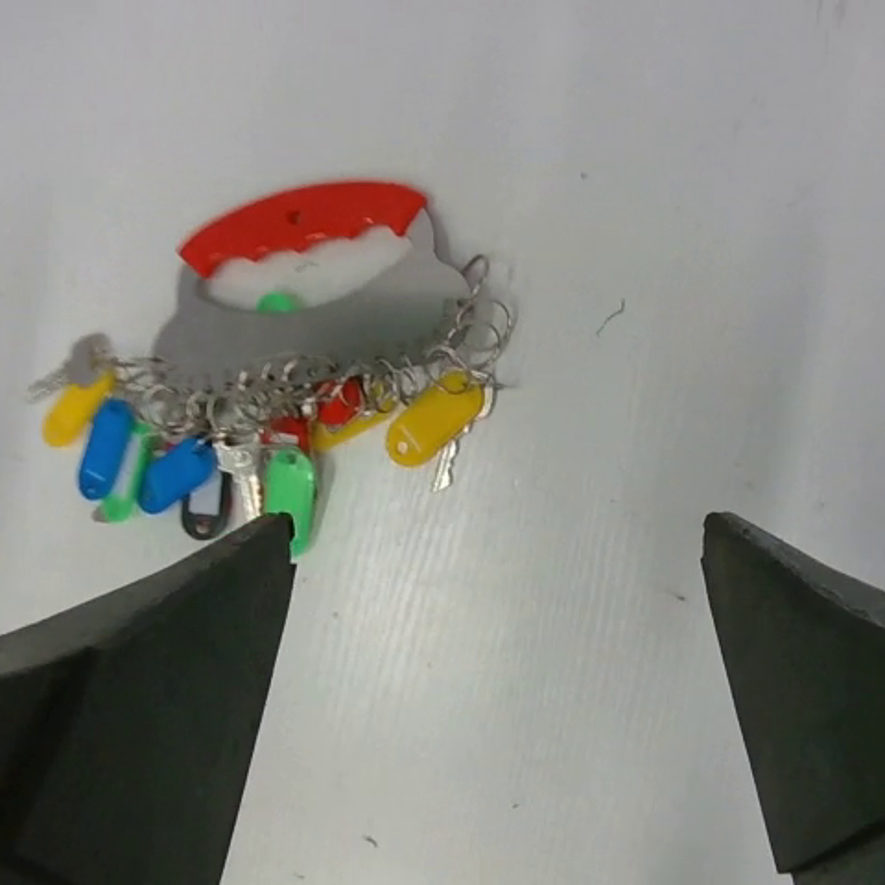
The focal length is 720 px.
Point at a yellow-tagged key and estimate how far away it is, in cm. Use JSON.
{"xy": [447, 406], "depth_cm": 29.3}
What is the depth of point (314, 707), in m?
0.31
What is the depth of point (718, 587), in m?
0.14
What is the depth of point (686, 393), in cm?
27.3
